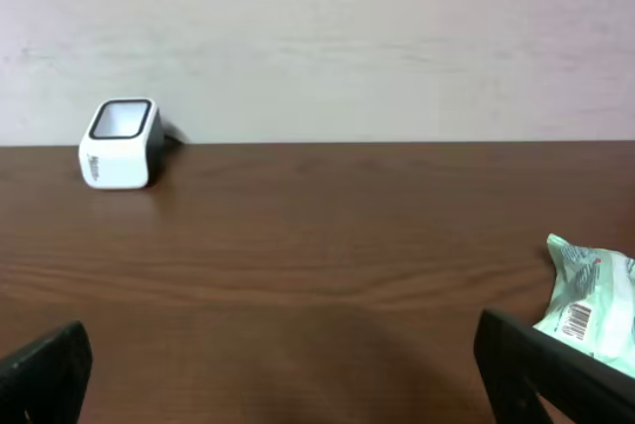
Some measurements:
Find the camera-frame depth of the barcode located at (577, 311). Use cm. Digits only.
26.8
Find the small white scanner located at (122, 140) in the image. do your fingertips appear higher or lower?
lower
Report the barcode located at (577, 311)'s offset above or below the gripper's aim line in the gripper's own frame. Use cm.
down: 10.5
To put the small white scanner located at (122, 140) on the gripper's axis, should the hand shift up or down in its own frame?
down
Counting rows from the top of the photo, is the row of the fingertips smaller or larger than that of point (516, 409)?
smaller
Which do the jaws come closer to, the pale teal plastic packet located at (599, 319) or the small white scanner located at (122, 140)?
pale teal plastic packet
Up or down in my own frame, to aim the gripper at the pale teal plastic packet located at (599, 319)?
down
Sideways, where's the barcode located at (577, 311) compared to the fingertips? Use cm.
right: 21.4
